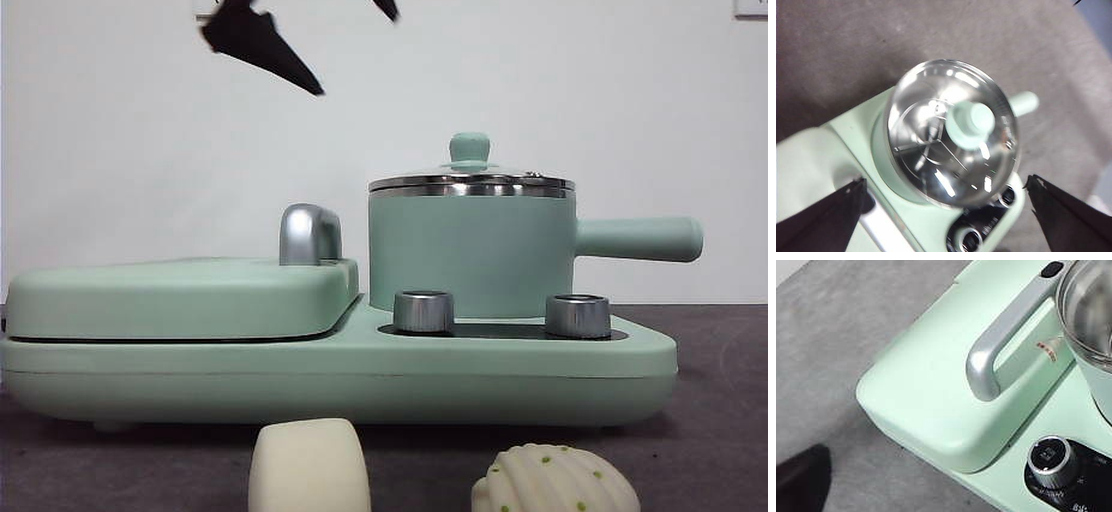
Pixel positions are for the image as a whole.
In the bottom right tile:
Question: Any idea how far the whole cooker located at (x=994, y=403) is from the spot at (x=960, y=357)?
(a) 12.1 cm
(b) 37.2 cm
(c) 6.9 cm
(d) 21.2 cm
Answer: c

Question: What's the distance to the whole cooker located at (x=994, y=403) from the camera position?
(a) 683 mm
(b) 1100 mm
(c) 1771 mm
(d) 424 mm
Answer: d

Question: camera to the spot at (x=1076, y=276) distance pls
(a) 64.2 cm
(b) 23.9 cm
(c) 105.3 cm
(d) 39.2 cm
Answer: d

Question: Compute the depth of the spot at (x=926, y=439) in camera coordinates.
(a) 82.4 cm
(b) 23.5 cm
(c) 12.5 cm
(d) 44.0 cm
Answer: d

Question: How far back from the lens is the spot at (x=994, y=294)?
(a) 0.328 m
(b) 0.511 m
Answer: b

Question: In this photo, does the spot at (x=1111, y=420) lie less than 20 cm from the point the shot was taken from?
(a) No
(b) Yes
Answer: a

